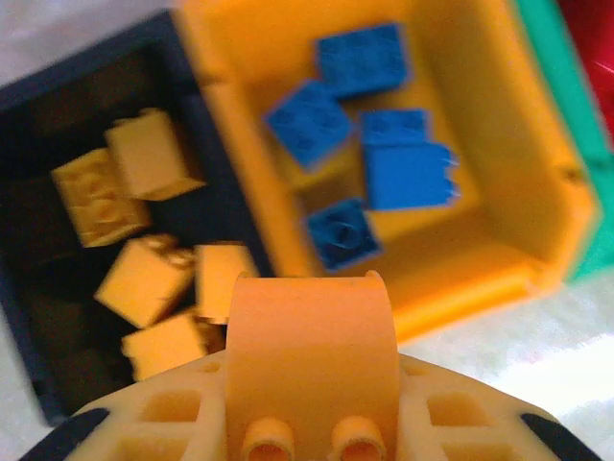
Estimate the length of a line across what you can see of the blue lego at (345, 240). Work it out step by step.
Actual span: about 3.3 cm
Endpoints: (331, 206), (354, 263)
Span in the image = sqrt((354 - 331)^2 + (263 - 206)^2) = 61 px
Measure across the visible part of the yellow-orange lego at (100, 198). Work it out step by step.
Actual span: about 5.1 cm
Endpoints: (81, 157), (120, 239)
Span in the image = sqrt((120 - 81)^2 + (239 - 157)^2) = 91 px
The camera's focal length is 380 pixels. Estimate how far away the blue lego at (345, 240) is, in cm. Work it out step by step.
Distance = focal length * actual span / span in the image = 380 * 3.3 / 61 = 20.6 cm
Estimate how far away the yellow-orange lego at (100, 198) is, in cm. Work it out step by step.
Distance = focal length * actual span / span in the image = 380 * 5.1 / 91 = 21.3 cm
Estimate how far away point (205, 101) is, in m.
0.151
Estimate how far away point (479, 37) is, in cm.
15.3
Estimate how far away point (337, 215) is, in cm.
20.3
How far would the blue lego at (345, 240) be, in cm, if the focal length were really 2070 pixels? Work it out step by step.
Distance = focal length * actual span / span in the image = 2070 * 3.3 / 61 = 112.0 cm
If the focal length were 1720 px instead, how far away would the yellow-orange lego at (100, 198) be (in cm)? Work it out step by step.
Distance = focal length * actual span / span in the image = 1720 * 5.1 / 91 = 96.4 cm
